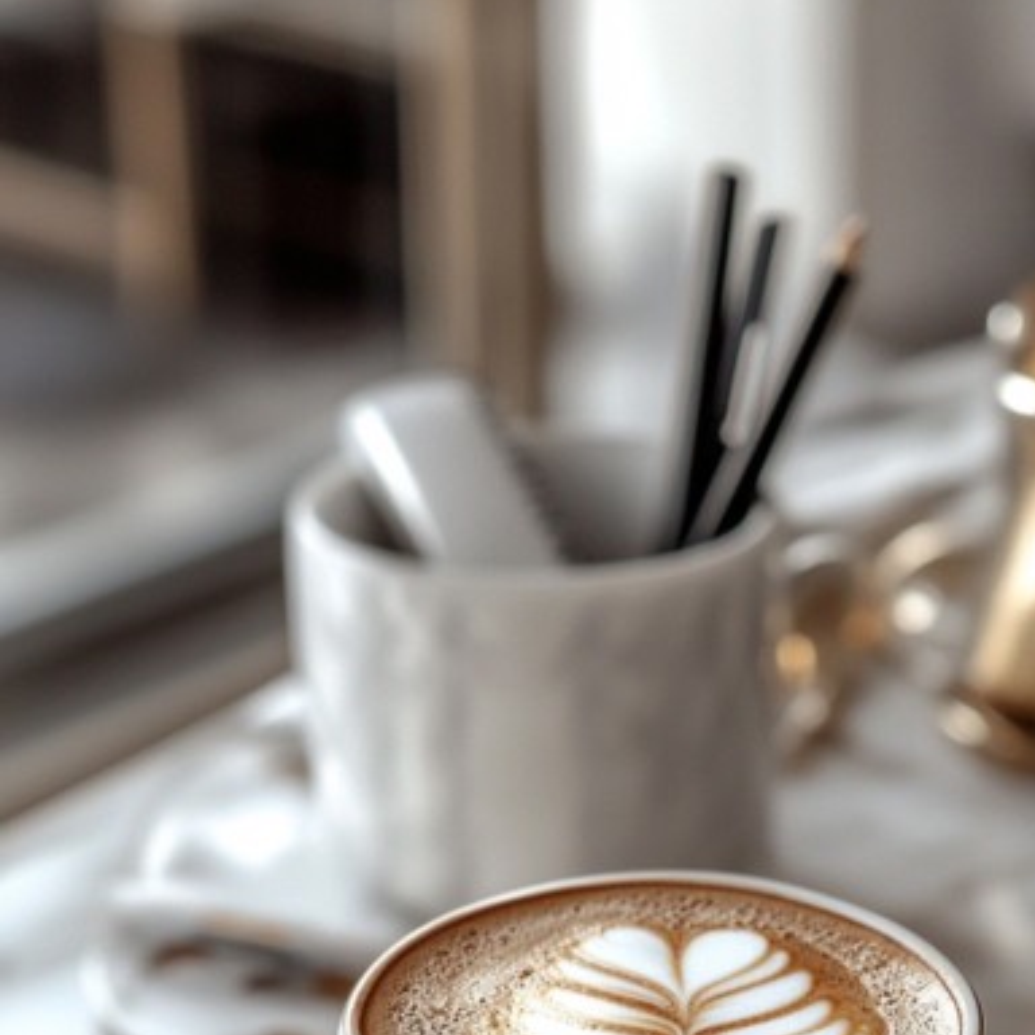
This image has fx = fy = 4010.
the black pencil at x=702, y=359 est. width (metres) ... 0.008
